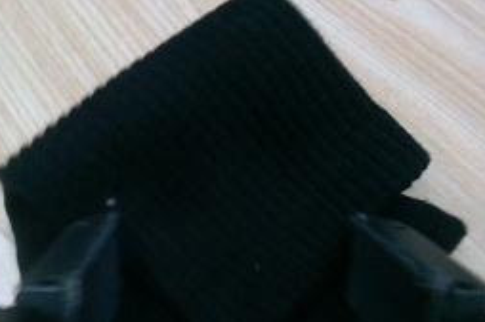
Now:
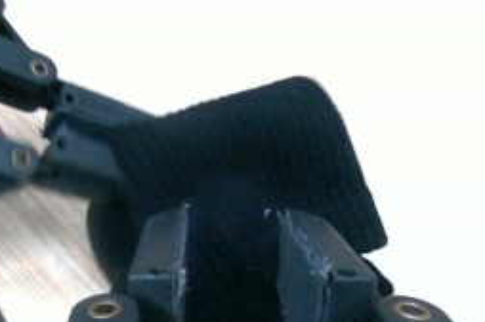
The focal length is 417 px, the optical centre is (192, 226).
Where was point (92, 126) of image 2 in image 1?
moved
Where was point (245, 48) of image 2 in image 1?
out of view
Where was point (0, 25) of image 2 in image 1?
moved
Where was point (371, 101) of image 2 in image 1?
out of view
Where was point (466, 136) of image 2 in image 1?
out of view
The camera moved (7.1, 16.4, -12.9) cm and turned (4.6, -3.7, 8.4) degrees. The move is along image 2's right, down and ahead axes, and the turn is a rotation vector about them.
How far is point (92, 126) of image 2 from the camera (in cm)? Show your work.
In image 1: it moved, so can't triangulate
Depth ≈ 12.6 cm
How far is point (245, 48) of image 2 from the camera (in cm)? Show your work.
In image 1: out of view, so can't triangulate
Depth ≈ 19.8 cm
